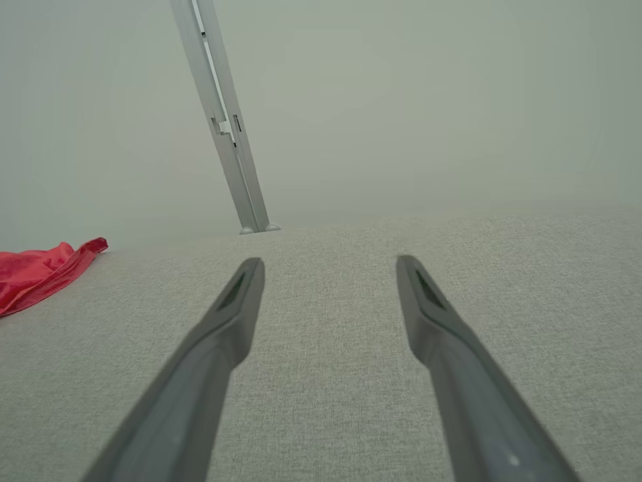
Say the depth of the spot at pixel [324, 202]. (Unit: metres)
The spot at pixel [324, 202] sits about 0.786 metres away.
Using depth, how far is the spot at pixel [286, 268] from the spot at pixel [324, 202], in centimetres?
About 42.5 centimetres.
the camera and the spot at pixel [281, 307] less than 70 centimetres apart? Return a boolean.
true
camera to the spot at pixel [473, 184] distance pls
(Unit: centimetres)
I'd say 74.1 centimetres.
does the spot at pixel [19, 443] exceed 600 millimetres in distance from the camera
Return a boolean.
false
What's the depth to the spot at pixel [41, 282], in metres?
Approximately 0.409 metres.
